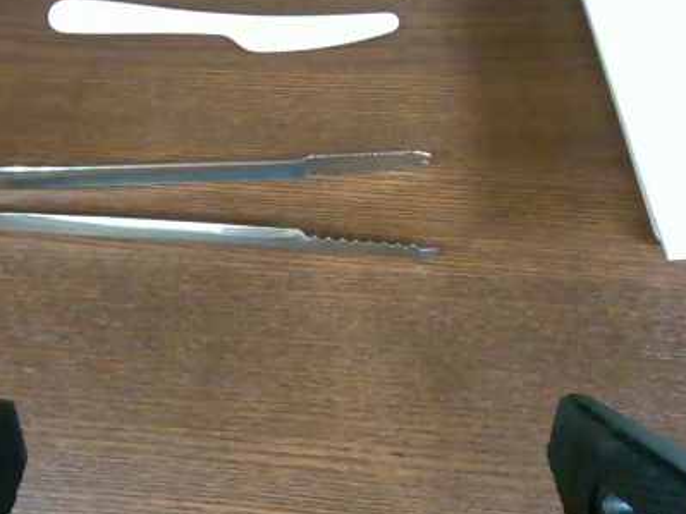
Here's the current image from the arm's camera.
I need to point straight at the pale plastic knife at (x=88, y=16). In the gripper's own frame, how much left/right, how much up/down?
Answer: left by 104 mm, up by 45 mm
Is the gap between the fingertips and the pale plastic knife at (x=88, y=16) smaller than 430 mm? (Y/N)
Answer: Y
